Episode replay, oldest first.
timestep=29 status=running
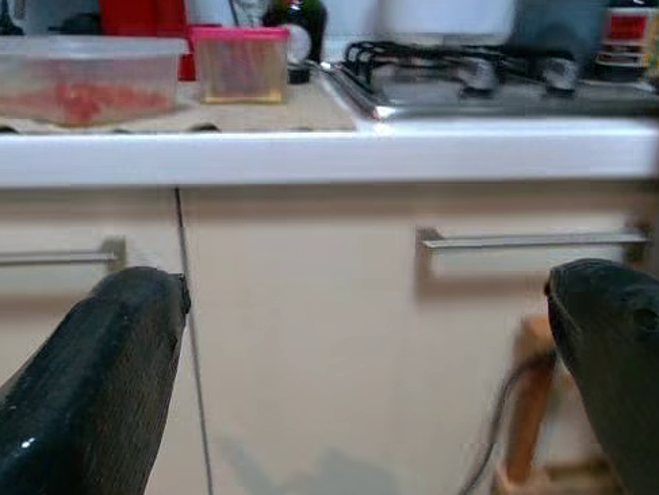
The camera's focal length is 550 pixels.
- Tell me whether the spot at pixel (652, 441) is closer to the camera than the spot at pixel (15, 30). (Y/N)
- Y
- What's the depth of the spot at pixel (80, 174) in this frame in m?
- Roughly 0.407 meters
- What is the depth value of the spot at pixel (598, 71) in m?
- Roughly 0.779 meters
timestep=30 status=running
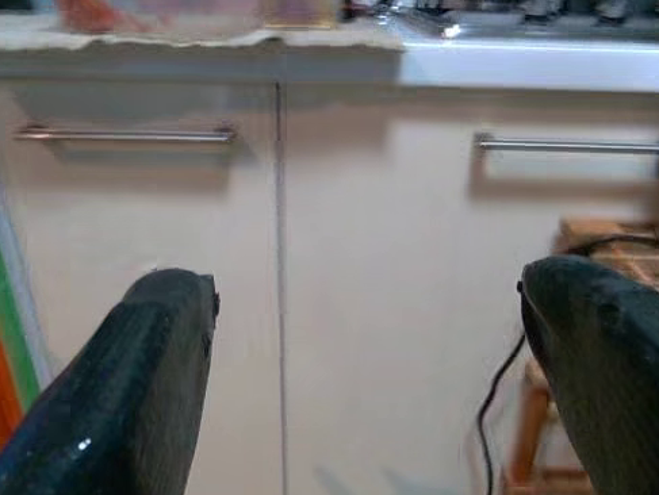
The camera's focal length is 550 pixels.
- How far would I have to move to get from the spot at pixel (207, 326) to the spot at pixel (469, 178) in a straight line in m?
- Roughly 0.497 meters
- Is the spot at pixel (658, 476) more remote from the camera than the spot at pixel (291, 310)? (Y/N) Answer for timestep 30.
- N
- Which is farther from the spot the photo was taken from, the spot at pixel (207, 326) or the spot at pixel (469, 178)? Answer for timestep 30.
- The spot at pixel (469, 178)
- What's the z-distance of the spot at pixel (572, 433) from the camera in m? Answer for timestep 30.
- Roughly 0.088 meters
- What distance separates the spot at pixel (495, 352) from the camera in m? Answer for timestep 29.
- Roughly 0.509 meters
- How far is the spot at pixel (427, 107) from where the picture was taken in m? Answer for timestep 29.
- Roughly 0.444 meters
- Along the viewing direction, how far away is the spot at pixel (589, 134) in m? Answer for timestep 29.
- Roughly 0.423 meters
